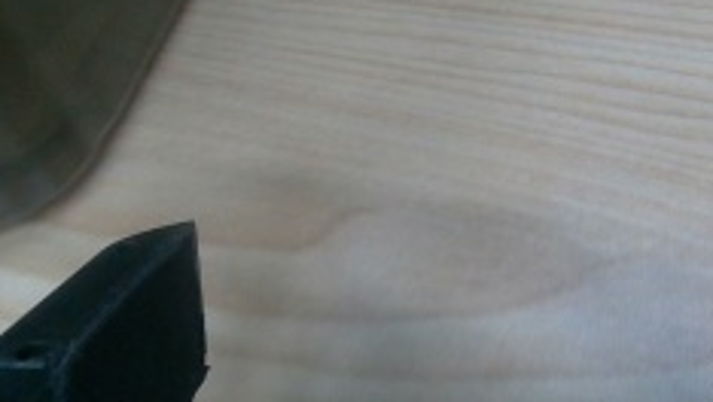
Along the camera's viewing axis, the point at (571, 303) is 5 inches out.
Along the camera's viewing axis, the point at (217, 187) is 6 inches out.
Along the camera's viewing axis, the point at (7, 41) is 5 inches out.
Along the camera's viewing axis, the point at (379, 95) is 6 inches out.
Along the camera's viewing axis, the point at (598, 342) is 5 inches out.
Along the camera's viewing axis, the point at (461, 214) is 5 inches out.
